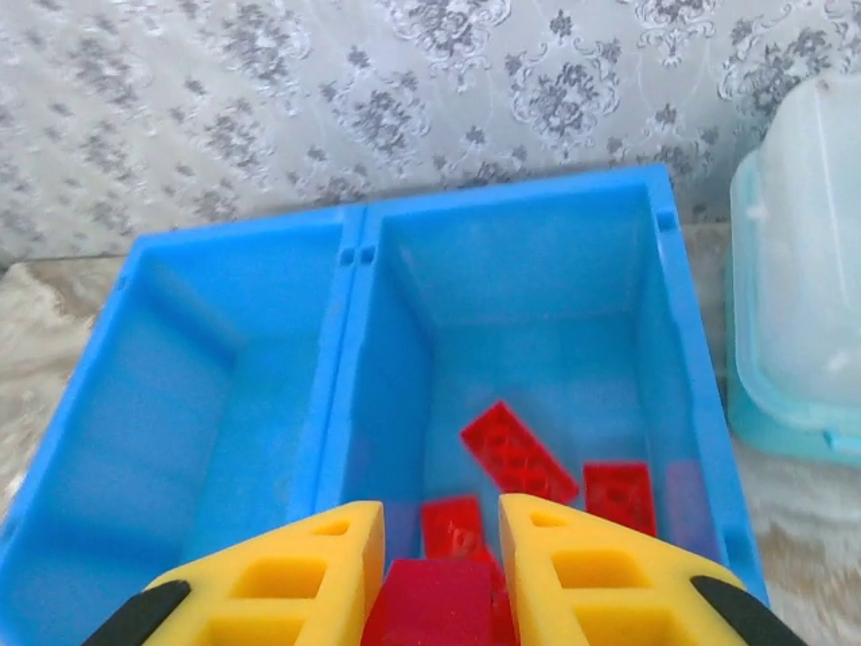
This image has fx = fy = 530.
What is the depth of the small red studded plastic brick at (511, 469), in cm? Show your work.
True size ≈ 3.2 cm
Edges: (496, 484), (540, 444)
Size in pixels = √((540 - 496)² + (484 - 444)²) = 59 px
Depth = focal length · true size / size in pixels = 530 · 3.2 / 59 = 28.7 cm
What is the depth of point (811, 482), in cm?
26.2
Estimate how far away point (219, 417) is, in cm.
36.4
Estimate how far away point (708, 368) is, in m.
0.193
